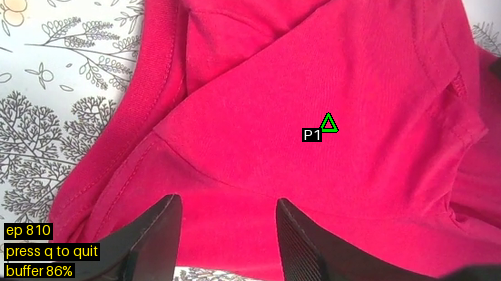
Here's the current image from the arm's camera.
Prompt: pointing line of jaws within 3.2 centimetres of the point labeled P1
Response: Nope

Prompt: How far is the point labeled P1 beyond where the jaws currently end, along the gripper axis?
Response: About 7.6 centimetres along the axis.

